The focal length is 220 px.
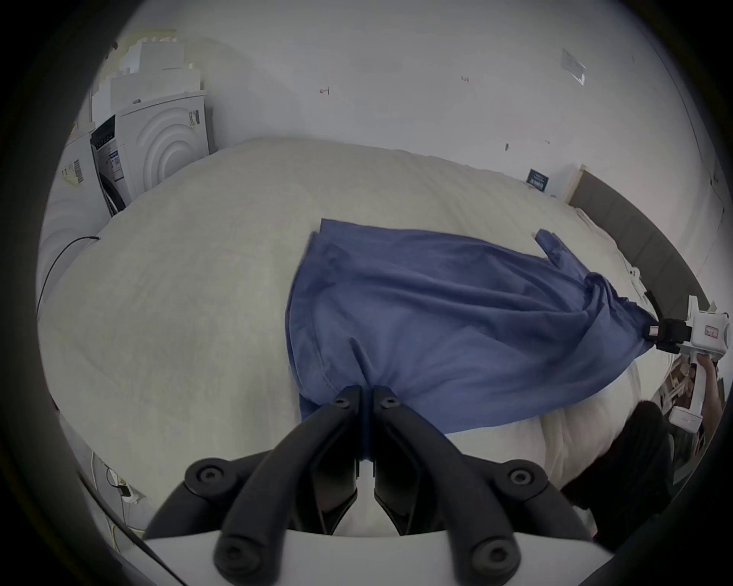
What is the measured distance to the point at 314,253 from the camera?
24.4 centimetres

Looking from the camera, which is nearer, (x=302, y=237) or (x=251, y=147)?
(x=302, y=237)

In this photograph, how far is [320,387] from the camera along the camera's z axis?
0.142 metres

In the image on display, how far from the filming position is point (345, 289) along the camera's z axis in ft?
0.688

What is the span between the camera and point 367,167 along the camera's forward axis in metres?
0.524

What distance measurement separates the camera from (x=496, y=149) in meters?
0.875

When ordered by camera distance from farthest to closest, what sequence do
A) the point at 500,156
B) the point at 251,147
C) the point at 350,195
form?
the point at 500,156 > the point at 251,147 > the point at 350,195

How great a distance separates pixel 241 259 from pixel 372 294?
0.168m

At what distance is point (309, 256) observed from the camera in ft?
0.787

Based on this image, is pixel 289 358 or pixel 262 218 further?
pixel 262 218

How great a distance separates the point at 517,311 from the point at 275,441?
0.268 meters

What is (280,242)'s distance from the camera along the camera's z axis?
0.868 feet

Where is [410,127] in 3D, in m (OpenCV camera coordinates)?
(0.215, -0.811, 0.844)

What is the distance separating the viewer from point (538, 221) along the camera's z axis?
505 millimetres

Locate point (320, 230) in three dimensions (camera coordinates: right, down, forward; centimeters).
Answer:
(-6.2, -8.5, 28.1)

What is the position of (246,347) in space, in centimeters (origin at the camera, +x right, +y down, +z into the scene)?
(-10.6, 4.8, 16.9)

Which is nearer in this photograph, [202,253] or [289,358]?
[289,358]

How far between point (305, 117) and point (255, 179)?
2.373ft

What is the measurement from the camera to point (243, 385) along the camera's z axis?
147mm

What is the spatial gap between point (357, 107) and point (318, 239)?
0.962 meters

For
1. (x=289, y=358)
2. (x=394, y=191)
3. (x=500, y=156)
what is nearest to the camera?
(x=289, y=358)

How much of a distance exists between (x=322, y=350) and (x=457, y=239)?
0.253 meters

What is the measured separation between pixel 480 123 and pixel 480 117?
3.5 centimetres
